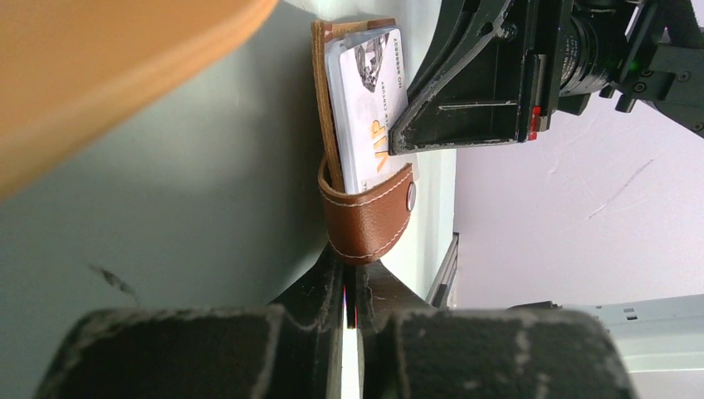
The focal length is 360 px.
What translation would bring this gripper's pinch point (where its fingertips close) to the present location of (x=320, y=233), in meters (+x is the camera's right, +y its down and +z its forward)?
(-0.013, -0.004, 0.006)

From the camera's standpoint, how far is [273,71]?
11.5cm

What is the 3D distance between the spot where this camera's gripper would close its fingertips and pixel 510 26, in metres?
0.150

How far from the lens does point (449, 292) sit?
59.5cm

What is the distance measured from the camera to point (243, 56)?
10.1 cm

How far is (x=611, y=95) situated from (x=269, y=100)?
0.935 ft

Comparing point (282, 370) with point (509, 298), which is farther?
point (509, 298)

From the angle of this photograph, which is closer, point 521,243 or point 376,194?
point 376,194

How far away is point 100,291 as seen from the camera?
68 mm

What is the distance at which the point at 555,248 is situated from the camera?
65.4 cm

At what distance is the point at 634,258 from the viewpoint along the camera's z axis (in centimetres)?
60.7

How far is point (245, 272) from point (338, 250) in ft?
0.096

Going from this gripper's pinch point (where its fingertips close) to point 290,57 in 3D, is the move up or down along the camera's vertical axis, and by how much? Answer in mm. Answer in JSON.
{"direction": "up", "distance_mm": 67}

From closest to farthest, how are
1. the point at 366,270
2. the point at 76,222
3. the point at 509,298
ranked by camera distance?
the point at 76,222 < the point at 366,270 < the point at 509,298

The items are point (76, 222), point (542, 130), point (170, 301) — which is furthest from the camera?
point (542, 130)

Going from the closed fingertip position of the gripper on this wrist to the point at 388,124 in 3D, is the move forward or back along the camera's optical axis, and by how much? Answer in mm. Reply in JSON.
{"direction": "forward", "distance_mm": 29}

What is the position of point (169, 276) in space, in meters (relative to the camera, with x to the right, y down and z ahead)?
(-0.043, 0.018, 0.083)

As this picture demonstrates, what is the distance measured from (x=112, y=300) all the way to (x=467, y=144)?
0.182 m

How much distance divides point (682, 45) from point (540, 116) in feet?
0.371

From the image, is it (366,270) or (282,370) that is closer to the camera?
(282,370)

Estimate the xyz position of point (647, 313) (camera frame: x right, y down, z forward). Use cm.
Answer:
(28.0, 10.7, 33.7)

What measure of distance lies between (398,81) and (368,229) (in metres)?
0.103

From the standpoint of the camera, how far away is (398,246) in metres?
0.283

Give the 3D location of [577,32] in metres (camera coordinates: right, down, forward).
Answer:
(0.141, -0.106, 0.222)

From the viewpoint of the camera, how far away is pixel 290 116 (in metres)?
0.127

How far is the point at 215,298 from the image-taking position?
0.097 metres
